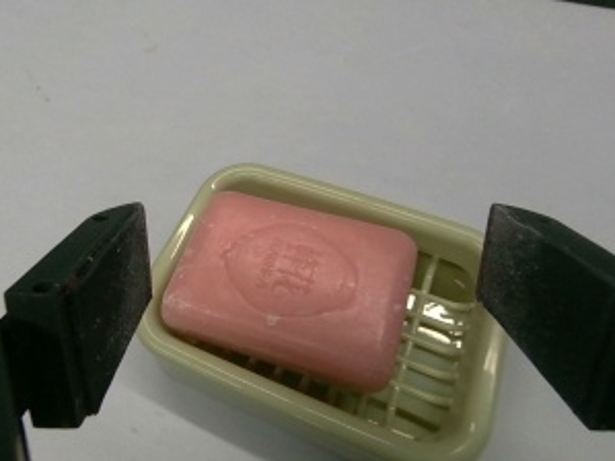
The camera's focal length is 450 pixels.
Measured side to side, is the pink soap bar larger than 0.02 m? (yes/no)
yes
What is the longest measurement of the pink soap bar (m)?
0.076 m
